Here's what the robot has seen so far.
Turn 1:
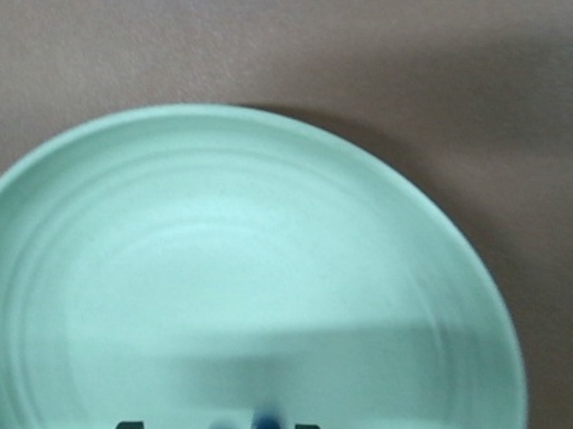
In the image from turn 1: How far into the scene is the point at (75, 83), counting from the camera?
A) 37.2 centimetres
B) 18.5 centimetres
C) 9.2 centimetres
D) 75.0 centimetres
B
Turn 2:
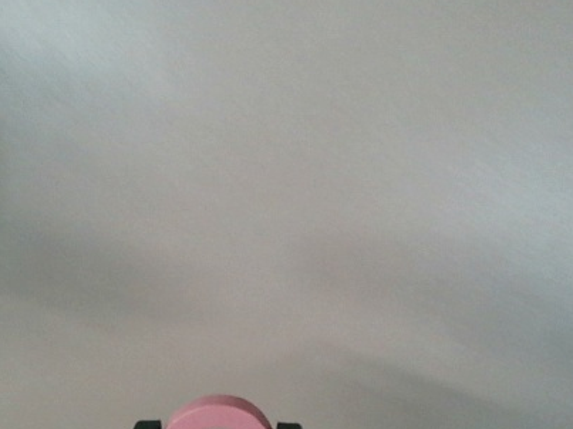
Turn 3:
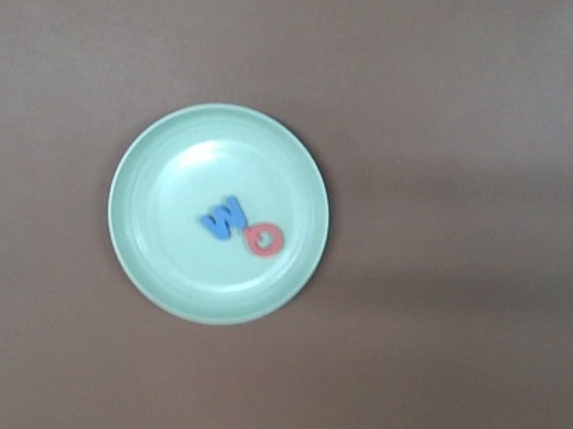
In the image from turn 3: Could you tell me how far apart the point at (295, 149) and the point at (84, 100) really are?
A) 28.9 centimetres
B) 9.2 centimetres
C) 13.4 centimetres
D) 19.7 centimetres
D
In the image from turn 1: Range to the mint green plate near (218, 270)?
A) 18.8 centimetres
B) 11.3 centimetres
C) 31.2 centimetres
A
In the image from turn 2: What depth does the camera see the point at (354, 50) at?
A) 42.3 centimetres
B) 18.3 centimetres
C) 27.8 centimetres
C
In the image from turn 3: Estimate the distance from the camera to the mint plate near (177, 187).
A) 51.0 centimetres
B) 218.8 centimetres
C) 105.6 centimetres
A
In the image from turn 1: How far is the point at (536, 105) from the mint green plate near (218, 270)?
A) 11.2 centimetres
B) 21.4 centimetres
A
